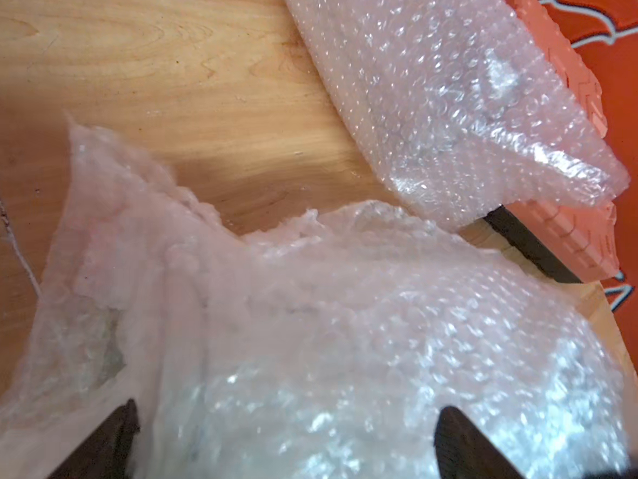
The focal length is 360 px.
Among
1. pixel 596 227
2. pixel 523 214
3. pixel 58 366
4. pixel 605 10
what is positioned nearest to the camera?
pixel 58 366

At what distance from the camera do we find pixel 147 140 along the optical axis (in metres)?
0.179

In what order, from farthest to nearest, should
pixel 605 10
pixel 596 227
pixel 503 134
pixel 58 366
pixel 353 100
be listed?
pixel 605 10 → pixel 596 227 → pixel 353 100 → pixel 503 134 → pixel 58 366

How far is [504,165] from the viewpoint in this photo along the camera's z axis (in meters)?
0.210

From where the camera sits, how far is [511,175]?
0.215 meters

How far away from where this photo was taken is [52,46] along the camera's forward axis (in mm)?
160

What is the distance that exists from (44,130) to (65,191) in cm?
2.8

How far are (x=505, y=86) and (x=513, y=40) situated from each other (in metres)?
0.028

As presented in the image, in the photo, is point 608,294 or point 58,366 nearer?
point 58,366

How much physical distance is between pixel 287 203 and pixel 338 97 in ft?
0.275

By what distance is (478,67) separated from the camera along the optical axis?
0.647 feet

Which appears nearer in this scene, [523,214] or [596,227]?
[523,214]

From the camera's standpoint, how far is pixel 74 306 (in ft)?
0.468

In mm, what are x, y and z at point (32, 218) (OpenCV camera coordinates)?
(-121, -8, 144)

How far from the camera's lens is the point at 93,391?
13.6cm

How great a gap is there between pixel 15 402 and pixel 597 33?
2.195 feet

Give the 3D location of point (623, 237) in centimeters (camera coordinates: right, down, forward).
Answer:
(41.2, -0.4, 52.9)

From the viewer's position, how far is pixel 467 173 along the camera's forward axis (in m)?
0.228

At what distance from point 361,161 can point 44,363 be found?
0.217m

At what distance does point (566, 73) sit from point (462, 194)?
0.946 feet

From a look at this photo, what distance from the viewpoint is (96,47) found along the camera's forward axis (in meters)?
0.172

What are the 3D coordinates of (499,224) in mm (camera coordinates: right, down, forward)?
(166, -14, 353)

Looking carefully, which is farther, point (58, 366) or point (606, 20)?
point (606, 20)
